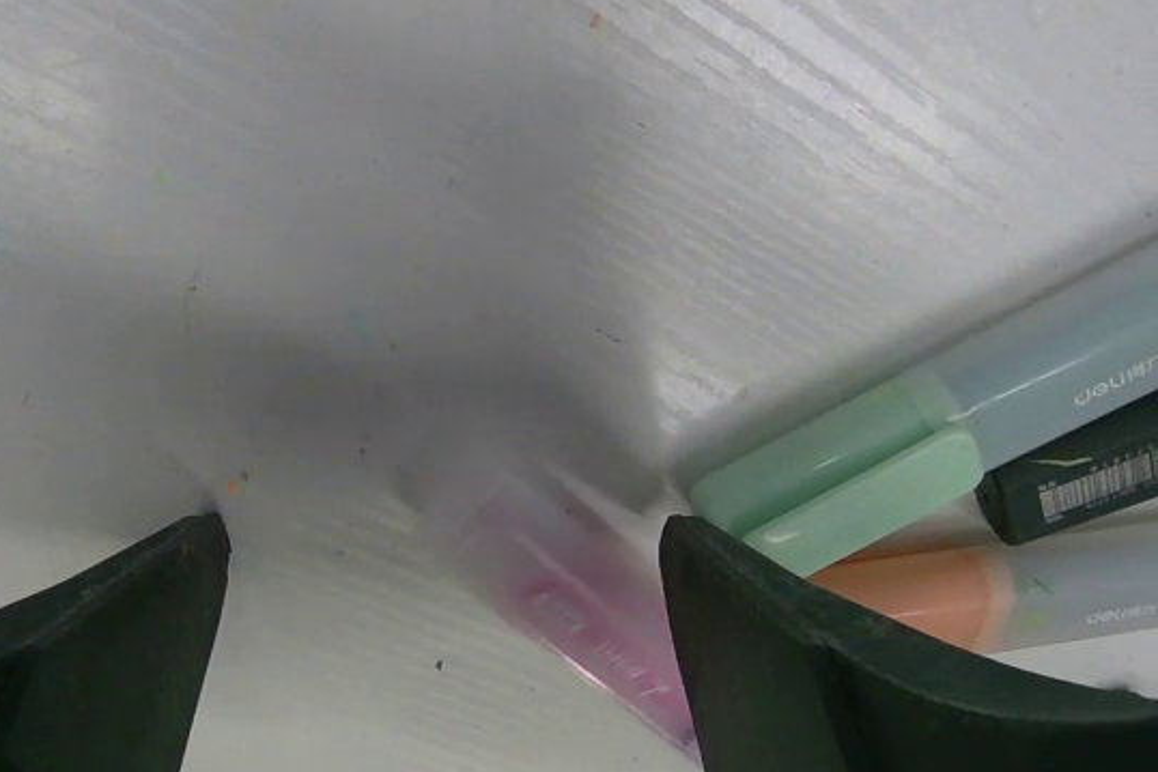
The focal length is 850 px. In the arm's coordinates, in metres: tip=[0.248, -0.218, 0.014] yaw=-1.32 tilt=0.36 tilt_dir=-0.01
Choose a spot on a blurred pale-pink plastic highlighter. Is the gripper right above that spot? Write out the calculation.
Blurred pale-pink plastic highlighter: pixel (575, 613)
Where the gripper would land: (441, 524)
Error right in the picture ≈ 0.025 m
Error up in the picture ≈ -0.019 m
Picture right, in the arm's axes = (cos(yaw), sin(yaw)) = (cos(-1.32), sin(-1.32)) = (0.248, -0.969)
Picture up, in the arm's axes = (-sin(yaw), cos(yaw)) = (0.969, 0.248)
Move = error right × picture right + error up × picture up = 0.025 × (0.248, -0.969) + (-0.019) × (0.969, 0.248) = (-0.012, -0.029) m
Target = tip + move = (0.248, -0.218) + (-0.012, -0.029) = (0.236, -0.247) m
Length of the move = √((-0.012)² + (-0.029)²) = 0.031 m
Lined up (within 0.02 m)? 0.031 ≥ 0.02, so no
